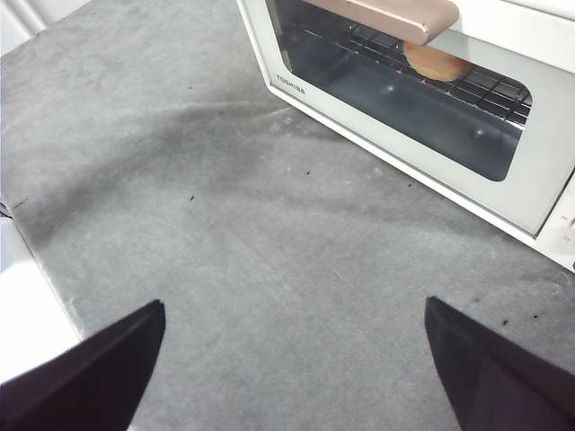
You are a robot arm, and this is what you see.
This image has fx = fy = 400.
Question: Does the camera see pixel (61, 172) from a shorter distance than the oven door located at (404, 108)? Answer yes or no.
Answer: no

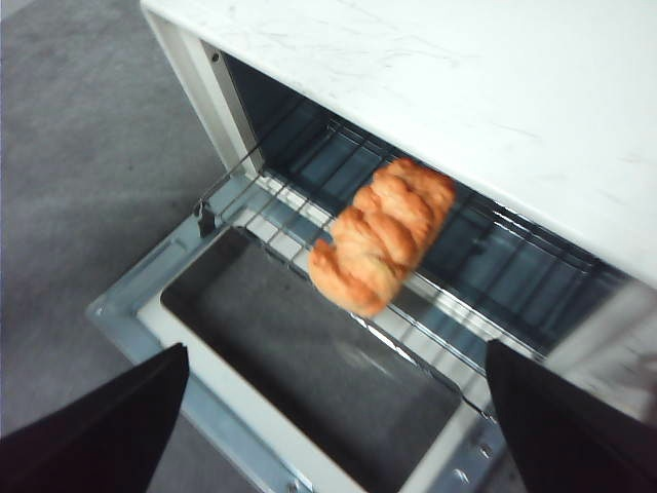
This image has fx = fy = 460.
Question: Does the camera see pixel (600, 25) from a shorter distance than the open door located at (133, 308)? Answer yes or no.
Answer: yes

